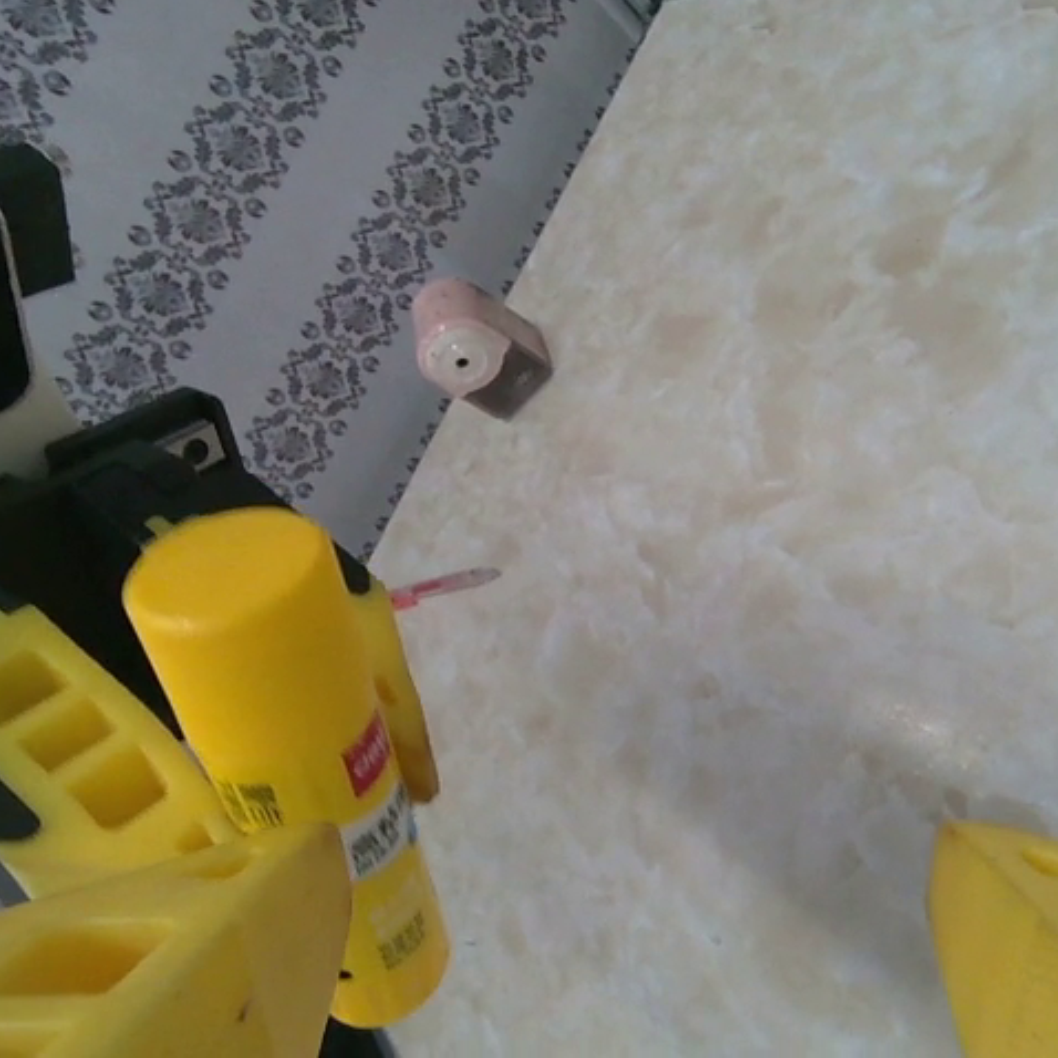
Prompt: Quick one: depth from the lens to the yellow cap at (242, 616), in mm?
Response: 102 millimetres

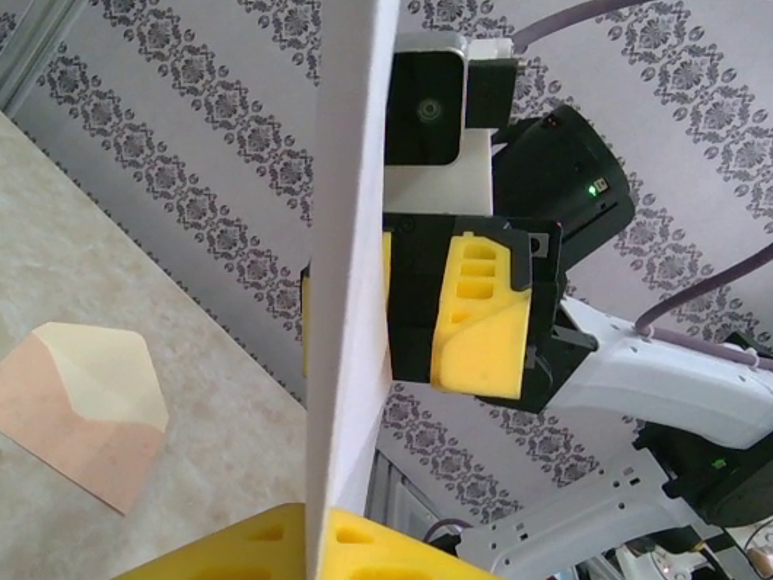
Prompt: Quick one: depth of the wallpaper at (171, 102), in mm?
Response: 755 millimetres

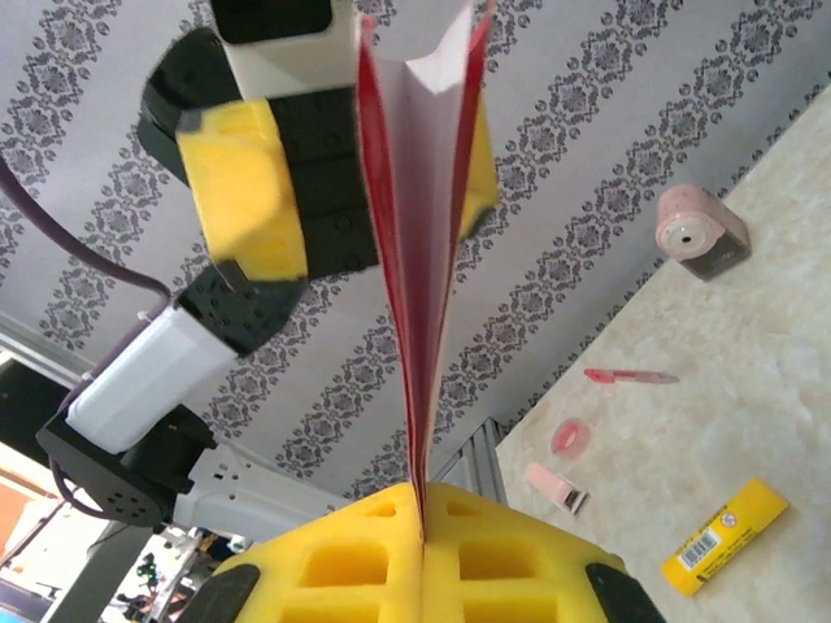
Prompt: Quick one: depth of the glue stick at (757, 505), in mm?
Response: 339 millimetres

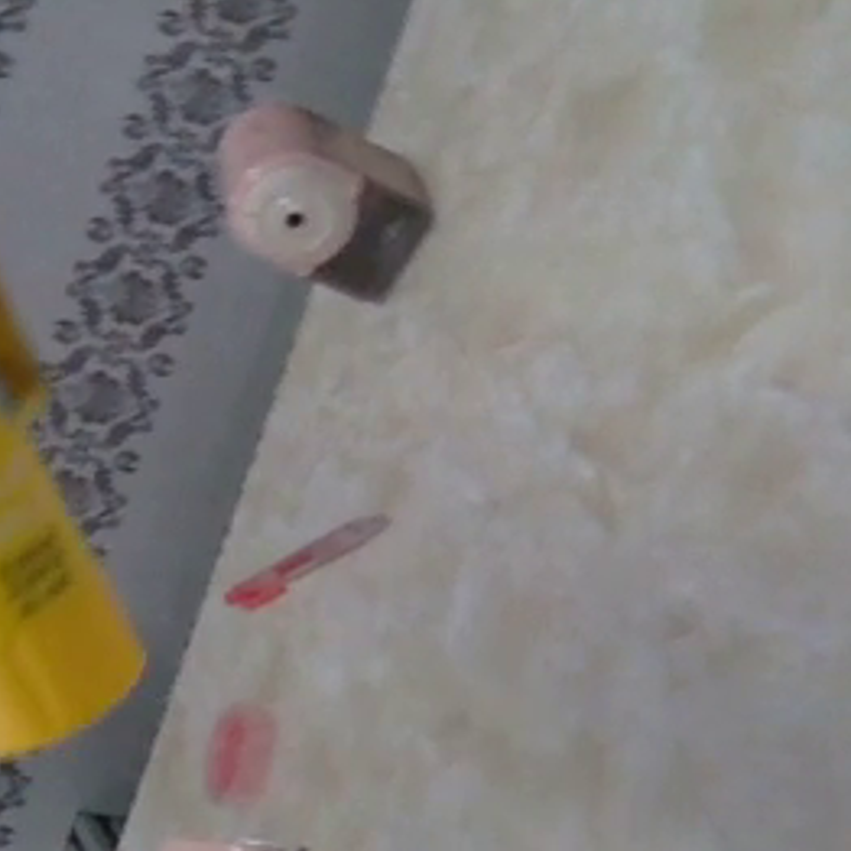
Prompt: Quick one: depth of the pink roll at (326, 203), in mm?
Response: 565 millimetres

